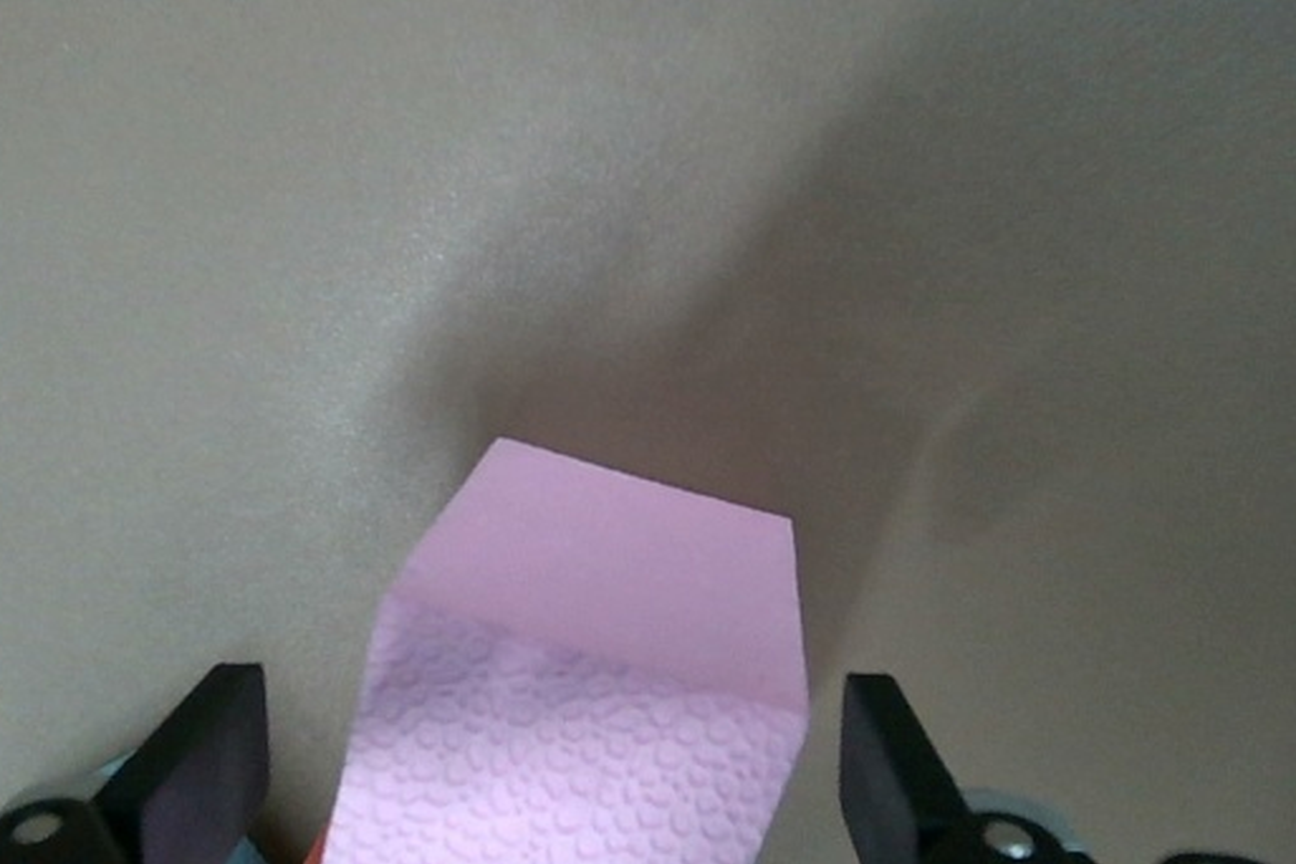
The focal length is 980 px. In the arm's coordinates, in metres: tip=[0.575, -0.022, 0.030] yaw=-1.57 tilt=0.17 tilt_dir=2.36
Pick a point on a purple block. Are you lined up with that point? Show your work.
Purple block: at (577, 733)
Where the gripper would land: (555, 722)
Error right in the image ≈ 0.009 m
Error up in the image ≈ 0.017 m
Image right, in the arm's axes = (cos(yaw), sin(yaw)) = (cos(-1.57), sin(-1.57)) = (0.001, -1.000)
Image up, in the arm's axes = (-sin(yaw), cos(yaw)) = (1.000, 0.001)
Move = error right × image right + error up × image up = 0.009 × (0.001, -1.000) + 0.017 × (1.000, 0.001) = (0.017, -0.009) m
Goal = tip + move = (0.575, -0.022) + (0.017, -0.009) = (0.592, -0.031) m
Distance to move = √(0.017² + (-0.009)²) = 0.019 m
Lined up (within 0.02 m)? 0.019 < 0.02, so yes
